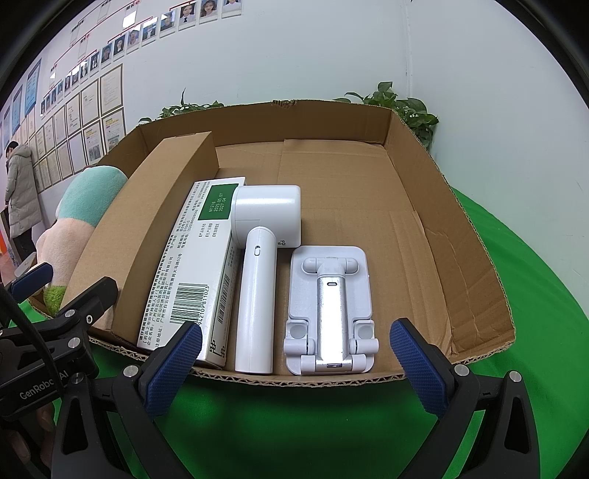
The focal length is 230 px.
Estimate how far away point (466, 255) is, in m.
0.15
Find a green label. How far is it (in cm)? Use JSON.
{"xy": [217, 203], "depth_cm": 19.8}
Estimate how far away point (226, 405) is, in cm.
13.1
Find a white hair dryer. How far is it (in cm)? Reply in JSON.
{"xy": [264, 213], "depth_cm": 17.1}
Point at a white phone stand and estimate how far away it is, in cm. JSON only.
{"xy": [330, 325], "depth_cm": 14.9}
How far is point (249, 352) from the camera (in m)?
0.13
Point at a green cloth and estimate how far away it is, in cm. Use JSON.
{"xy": [225, 429], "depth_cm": 11.7}
